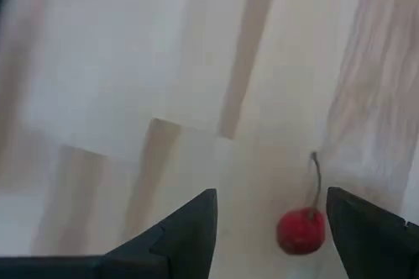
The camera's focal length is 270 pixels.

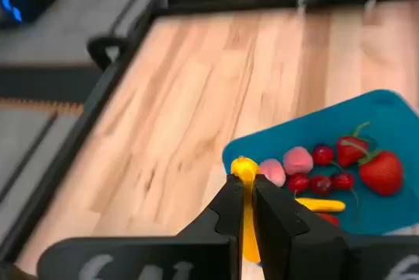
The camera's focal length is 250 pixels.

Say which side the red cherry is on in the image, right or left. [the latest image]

right

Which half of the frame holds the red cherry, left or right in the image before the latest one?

right

